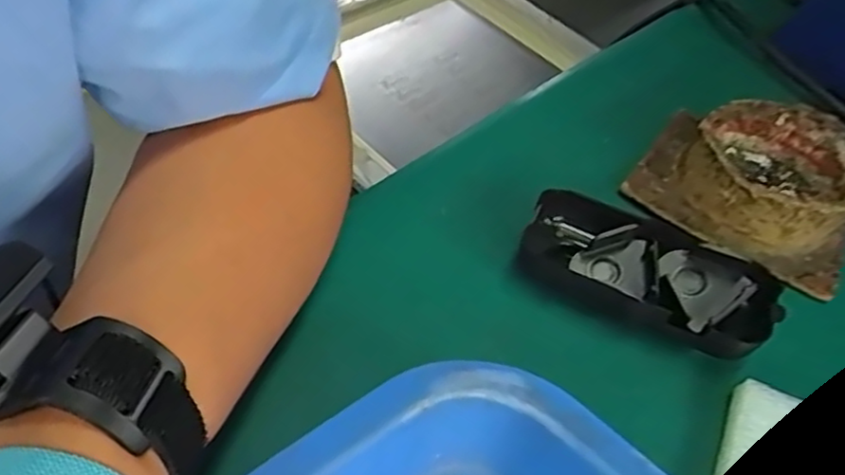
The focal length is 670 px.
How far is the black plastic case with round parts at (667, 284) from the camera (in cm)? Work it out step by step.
Edges: (527, 226), (776, 326)
Real size: about 12.4 cm
Size in the image = sqrt((776 - 527)^2 + (326 - 226)^2) = 268 px
Depth = focal length * real size / size in the image = 670 * 12.4 / 268 = 31.0 cm
